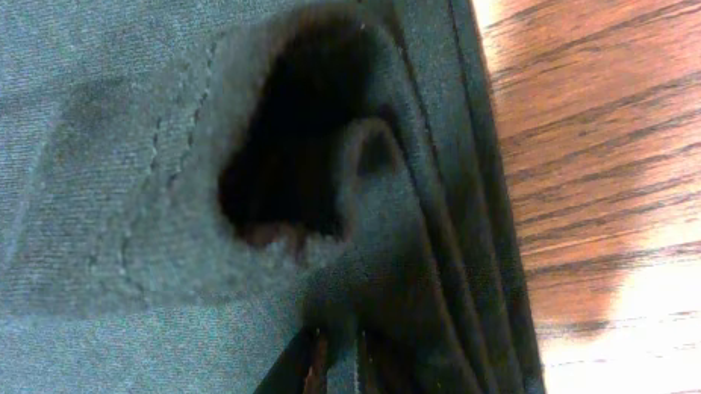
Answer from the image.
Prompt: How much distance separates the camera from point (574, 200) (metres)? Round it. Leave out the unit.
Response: 0.08

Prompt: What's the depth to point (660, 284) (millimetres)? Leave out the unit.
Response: 82

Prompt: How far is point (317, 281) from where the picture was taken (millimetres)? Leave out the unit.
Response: 91

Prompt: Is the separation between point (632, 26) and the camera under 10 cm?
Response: Yep.

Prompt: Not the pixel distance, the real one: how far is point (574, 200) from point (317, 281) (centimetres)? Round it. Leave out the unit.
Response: 5

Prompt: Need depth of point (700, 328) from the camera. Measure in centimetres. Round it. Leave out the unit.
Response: 8

